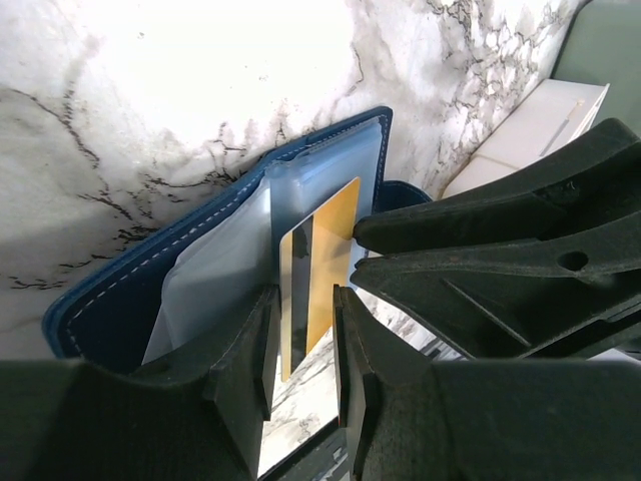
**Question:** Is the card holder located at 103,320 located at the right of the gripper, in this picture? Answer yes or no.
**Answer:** no

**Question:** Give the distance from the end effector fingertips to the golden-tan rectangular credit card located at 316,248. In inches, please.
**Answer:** About 0.8 in from the golden-tan rectangular credit card located at 316,248.

